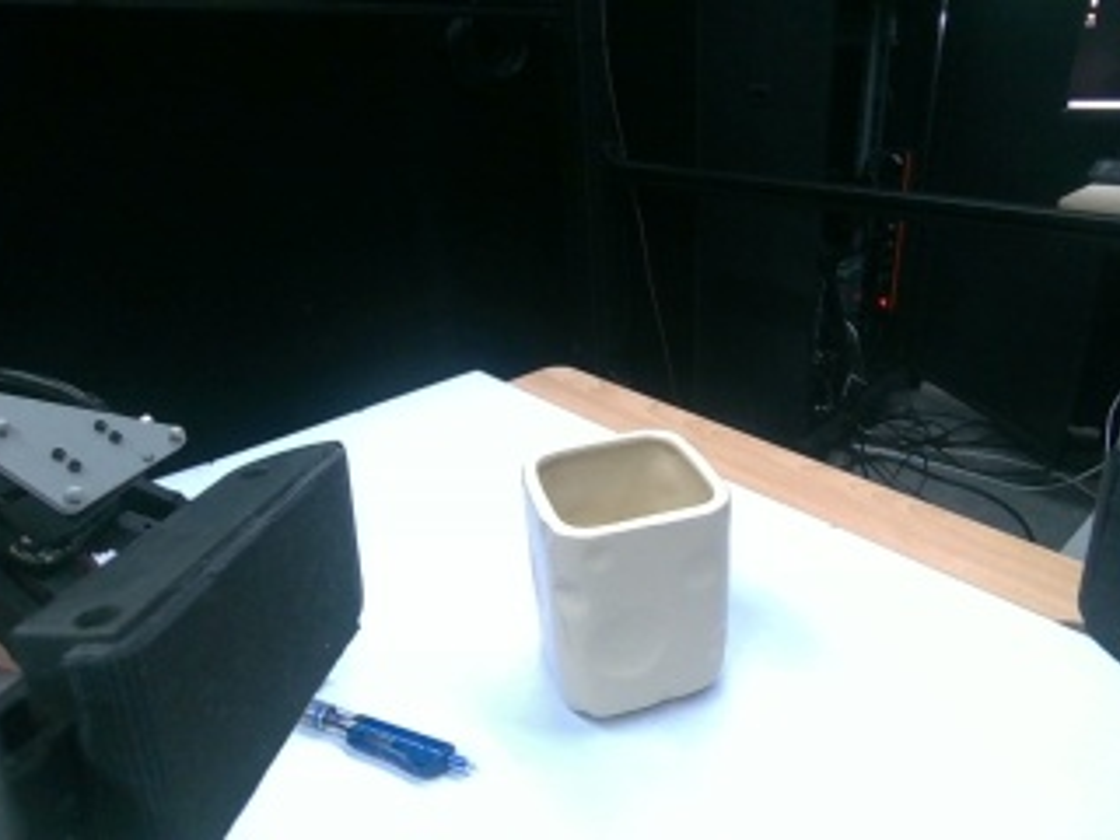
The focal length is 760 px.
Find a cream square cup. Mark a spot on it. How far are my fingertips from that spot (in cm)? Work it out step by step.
Where the fingertips would meet: at (693, 464), depth ≈ 11.2 cm
Cream square cup: at (624, 495), depth ≈ 39.0 cm
Forward = object depth - fingertip depth = 39.0 - 11.2 = 27.8 cm
Right of the fingertips ≈ -1.3 cm
Down from the fingertips ≈ 3.2 cm
Total distance = √(forward² + right² + down²) = √(27.8² + (-1.3)² + 3.2²) = 28.0 cm
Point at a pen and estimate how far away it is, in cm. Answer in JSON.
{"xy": [425, 757], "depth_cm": 33.0}
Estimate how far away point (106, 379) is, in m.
1.096
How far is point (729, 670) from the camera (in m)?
0.381
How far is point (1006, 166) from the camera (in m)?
1.778
